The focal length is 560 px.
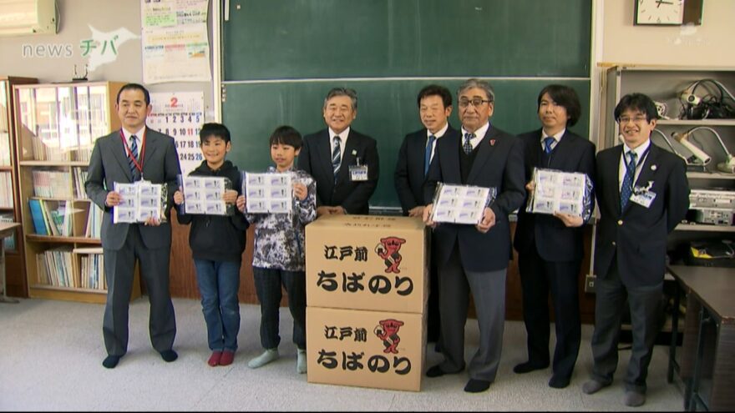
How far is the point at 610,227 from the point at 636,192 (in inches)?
7.8

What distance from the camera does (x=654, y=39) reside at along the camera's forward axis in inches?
137

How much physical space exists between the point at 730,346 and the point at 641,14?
209cm

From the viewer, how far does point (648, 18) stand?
3459 mm

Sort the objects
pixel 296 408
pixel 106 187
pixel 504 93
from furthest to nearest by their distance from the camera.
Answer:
pixel 504 93 > pixel 106 187 > pixel 296 408

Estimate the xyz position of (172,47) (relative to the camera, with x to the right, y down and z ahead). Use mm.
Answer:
(-1426, -1167, 4121)

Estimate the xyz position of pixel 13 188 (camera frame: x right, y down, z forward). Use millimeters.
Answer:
(-2717, -141, 4328)

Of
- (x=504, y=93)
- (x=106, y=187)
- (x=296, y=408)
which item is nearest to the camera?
(x=296, y=408)

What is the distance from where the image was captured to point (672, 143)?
351 cm

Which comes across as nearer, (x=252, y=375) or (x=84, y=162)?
(x=252, y=375)

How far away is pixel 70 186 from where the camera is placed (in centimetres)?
431

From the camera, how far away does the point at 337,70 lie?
12.6ft

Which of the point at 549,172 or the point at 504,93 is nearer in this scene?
the point at 549,172

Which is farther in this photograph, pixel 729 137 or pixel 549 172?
pixel 729 137

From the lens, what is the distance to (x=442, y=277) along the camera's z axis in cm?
287

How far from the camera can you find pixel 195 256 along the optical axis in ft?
9.96

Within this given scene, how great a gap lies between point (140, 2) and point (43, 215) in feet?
5.89

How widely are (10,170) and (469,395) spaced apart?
3.82 meters

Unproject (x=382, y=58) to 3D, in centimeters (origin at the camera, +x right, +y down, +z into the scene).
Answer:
(10, -99, 376)

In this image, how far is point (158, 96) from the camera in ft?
13.8

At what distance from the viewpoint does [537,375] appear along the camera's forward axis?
300cm

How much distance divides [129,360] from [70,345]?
1.65 feet

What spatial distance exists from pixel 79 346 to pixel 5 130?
6.47 ft
